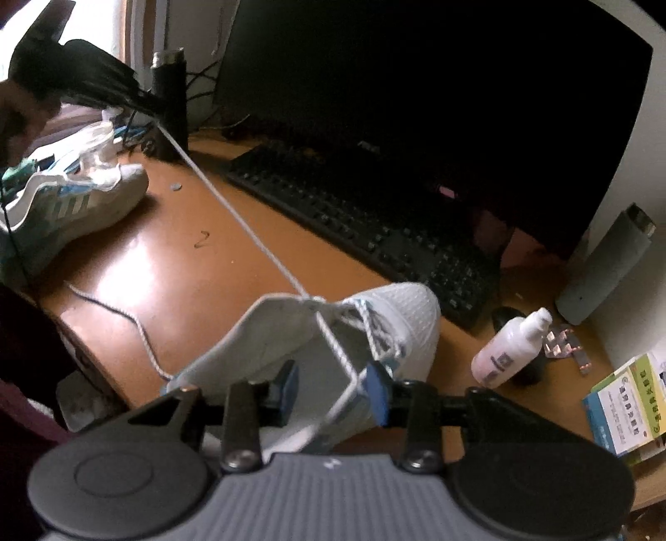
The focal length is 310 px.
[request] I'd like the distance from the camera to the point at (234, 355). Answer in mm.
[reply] It's roughly 195 millimetres from the lens.
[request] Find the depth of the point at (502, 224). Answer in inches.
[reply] About 15.4 inches from the camera.
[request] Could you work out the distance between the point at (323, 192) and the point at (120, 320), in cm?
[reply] Around 31.1 centimetres.
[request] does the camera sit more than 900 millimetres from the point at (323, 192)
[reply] no
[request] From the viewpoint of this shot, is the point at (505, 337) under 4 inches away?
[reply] no
